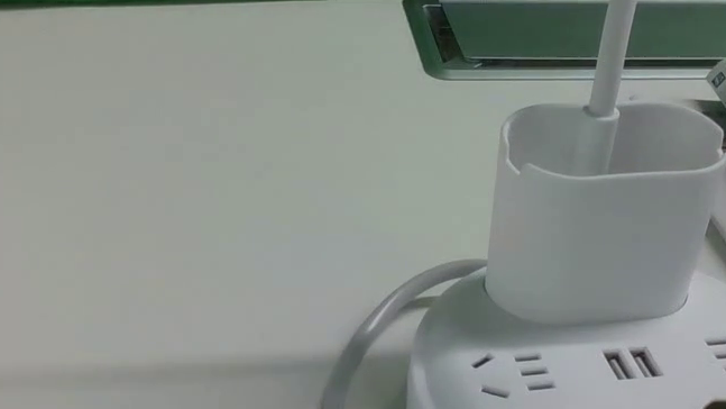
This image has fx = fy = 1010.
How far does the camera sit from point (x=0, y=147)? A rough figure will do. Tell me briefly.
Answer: About 460 millimeters.
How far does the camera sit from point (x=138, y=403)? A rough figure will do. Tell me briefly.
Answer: About 327 millimeters.
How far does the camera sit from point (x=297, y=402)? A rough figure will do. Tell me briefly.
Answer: About 328 millimeters.
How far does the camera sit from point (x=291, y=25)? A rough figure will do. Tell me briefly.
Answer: About 589 millimeters.
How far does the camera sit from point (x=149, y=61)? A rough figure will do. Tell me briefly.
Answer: About 542 millimeters.
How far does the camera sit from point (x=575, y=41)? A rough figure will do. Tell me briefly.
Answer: About 571 millimeters.
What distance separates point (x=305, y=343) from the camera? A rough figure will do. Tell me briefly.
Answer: 352 millimeters from the camera.
